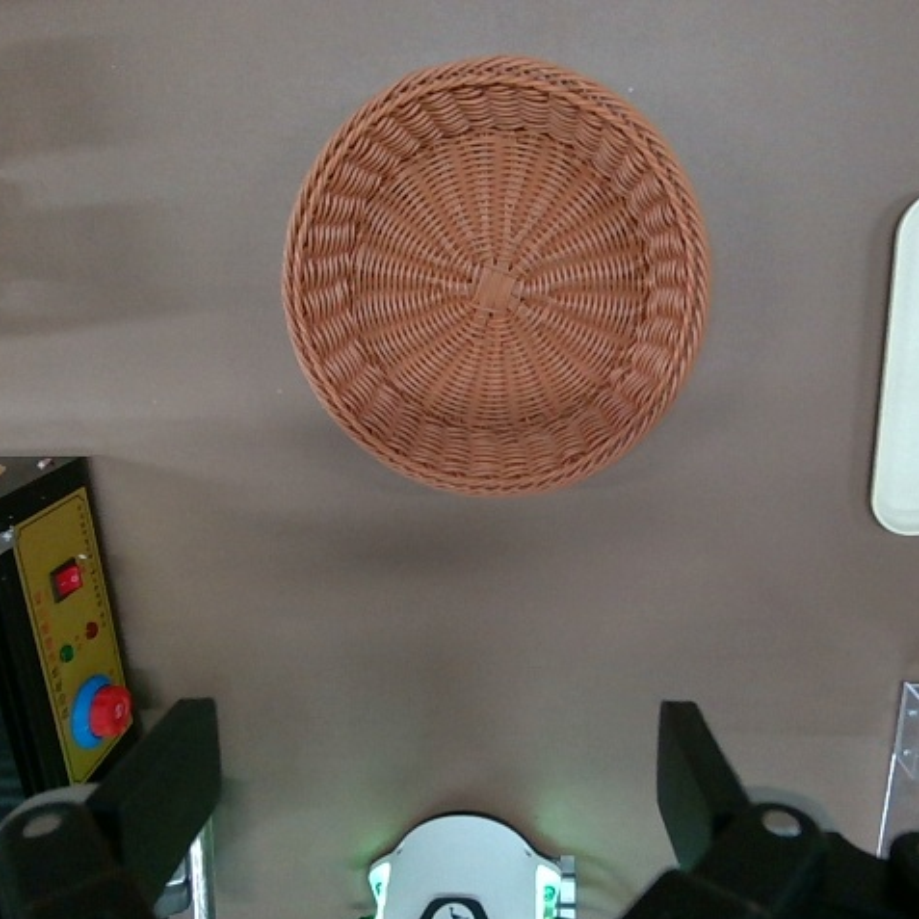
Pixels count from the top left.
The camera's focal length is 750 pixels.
Estimate depth: the basket seen at (496, 270). Reply in plain English. The camera is separated from the basket seen at (496, 270) by 21.6 inches.
Relative to the TCP, is the basket seen at (496, 270) off to the right? (yes/no) yes
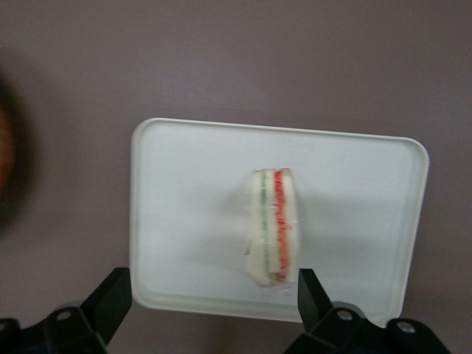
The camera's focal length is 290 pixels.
Estimate depth: the tray seen at (184, 206). Reply in plain English. The camera is separated from the tray seen at (184, 206) by 15.3 inches.
Relative to the TCP, is the tray seen at (184, 206) off to the right? (yes/no) no
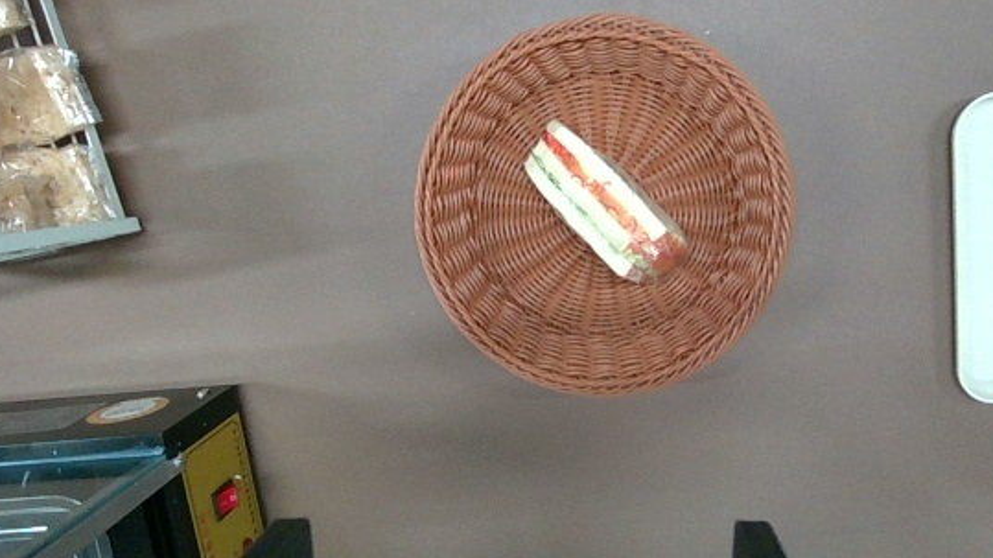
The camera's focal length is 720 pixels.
Estimate depth: the sandwich seen at (605, 203). Reply in plain English. The camera is separated from the sandwich seen at (605, 203) by 20.1 inches.
Relative to the TCP, is the sandwich seen at (605, 203) off to the right? (yes/no) yes
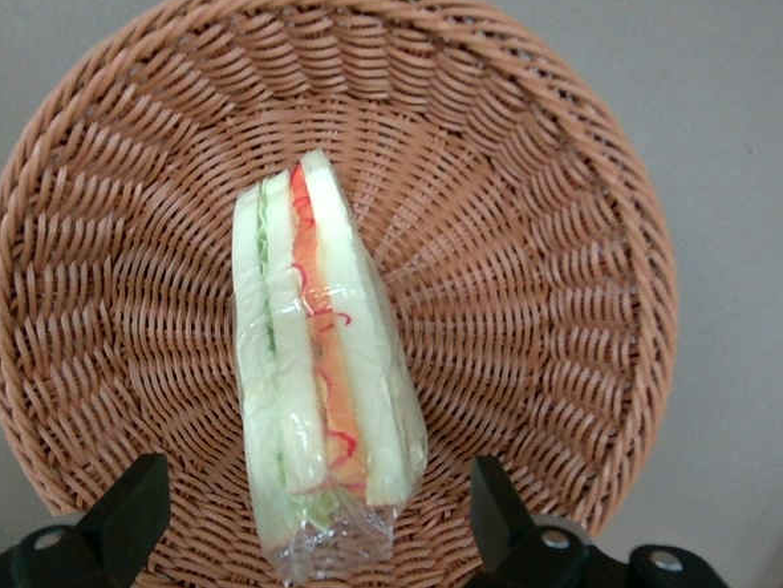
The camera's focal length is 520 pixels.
Estimate depth: the sandwich seen at (320, 373). Reply in plain English. The camera is separated from the sandwich seen at (320, 373) by 6.5 inches.
Relative to the TCP, is the reddish-brown wicker basket seen at (558, 239) off to the right? (yes/no) yes
